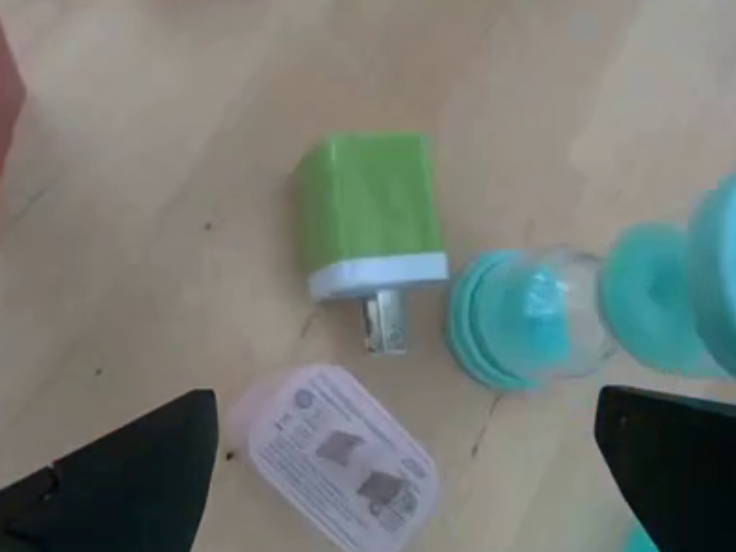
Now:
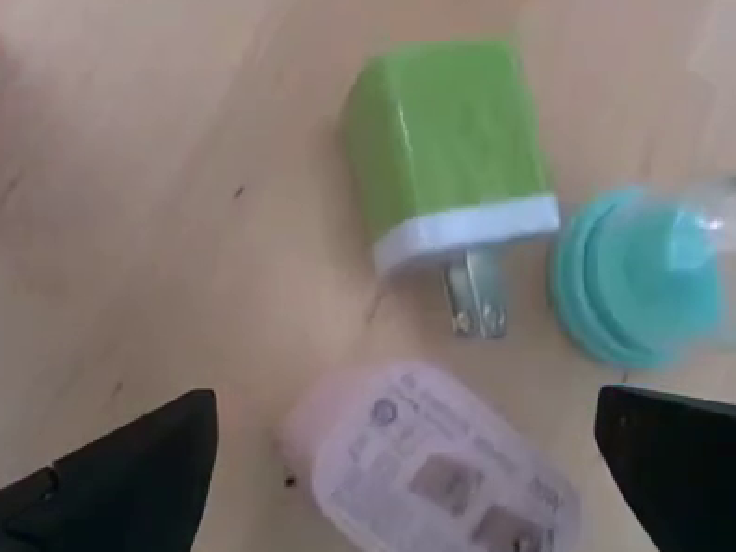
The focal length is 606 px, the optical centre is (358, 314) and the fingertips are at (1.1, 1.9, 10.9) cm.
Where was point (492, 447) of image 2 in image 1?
[378, 430]
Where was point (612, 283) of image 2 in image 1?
[489, 321]
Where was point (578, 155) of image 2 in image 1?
[474, 219]
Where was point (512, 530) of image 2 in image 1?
[387, 489]
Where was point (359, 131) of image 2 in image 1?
[305, 191]
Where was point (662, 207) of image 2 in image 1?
[525, 269]
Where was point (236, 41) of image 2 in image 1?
[215, 110]
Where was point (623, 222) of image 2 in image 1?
[499, 277]
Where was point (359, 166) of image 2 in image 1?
[303, 215]
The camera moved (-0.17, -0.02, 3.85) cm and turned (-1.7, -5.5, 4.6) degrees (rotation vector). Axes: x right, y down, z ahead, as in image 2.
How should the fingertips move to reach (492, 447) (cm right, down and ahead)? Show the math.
Same point in image 1: (378, 430)
Lens distortion: small
With the camera's turn undone = (378, 430) rotated by (1.7, 5.5, -4.6) degrees = (445, 408)
Disparity in x = 445 − 492 = -47 px
Pixels from centre = 445 − 358 = 87 px
Depth = (focal length × move right − pixels from centre × move ahead) ÷ disparity = (606 × (-0.17) − 87 × 3.85) ÷ (-47) = (-103.02 − 334.95) ÷ (-47) = -437.97 ÷ (-47) = 9.3 cm
Right of the camera = (x − centre x) × depth ÷ focal length = (492 − 358) × 9.3 ÷ 606 = 2.1 cm
Down from the camera = (y − centre y) × depth ÷ focal length = (447 − 314) × 9.3 ÷ 606 = 2.0 cm
From the fingertips = (right, down, depth) − fingertips = (2.1, 2.0, 9.3) − (1.1, 1.9, 10.9) = (1.0, 0.1, -1.6) cm
Is that point where the fingertips would close? yes
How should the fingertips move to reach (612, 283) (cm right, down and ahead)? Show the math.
Same point in image 1: (489, 321)
Lens distortion: small
With the camera's turn undone = (489, 321) rotated by (1.7, 5.5, -4.6) degrees = (551, 290)
Disparity in x = 551 − 612 = -61 px
Pixels from centre = 551 − 358 = 193 px
Depth = (focal length × move right − pixels from centre × move ahead) ÷ disparity = (606 × (-0.17) − 193 × 3.85) ÷ (-61) = (-103.02 − 743.05) ÷ (-61) = -846.07 ÷ (-61) = 13.9 cm
Right of the camera = (x − centre x) × depth ÷ focal length = (612 − 358) × 13.9 ÷ 606 = 5.8 cm
Down from the camera = (y − centre y) × depth ÷ focal length = (283 − 314) × 13.9 ÷ 606 = -0.7 cm
From the fingertips = (right, down, depth) − fingertips = (5.8, -0.7, 13.9) − (1.1, 1.9, 10.9) = (4.7, -2.6, 3.0) cm
Is that point where the fingertips would close? no
